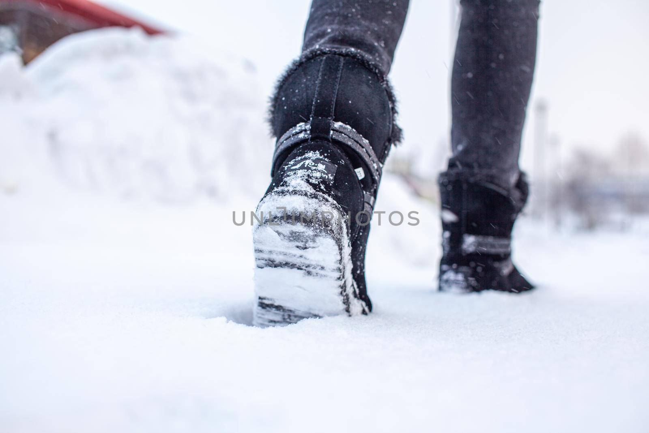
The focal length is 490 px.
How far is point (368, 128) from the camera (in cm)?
48.8
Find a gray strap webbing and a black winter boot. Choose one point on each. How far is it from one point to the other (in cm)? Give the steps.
Gray strap webbing: pixel (335, 135), depth ≈ 46.8 cm
Black winter boot: pixel (321, 189), depth ≈ 42.8 cm
Difference in the image plane ≈ 5.5 cm
Depth difference = 46.8 - 42.8 = 4.0 cm
Total distance = sqrt(difference in the image plane^2 + depth difference^2) = sqrt(5.5^2 + 4.0^2) = 6.8 cm
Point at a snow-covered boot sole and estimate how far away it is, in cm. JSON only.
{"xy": [301, 263], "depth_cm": 42.9}
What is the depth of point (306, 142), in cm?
47.8
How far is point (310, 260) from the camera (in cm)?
42.6
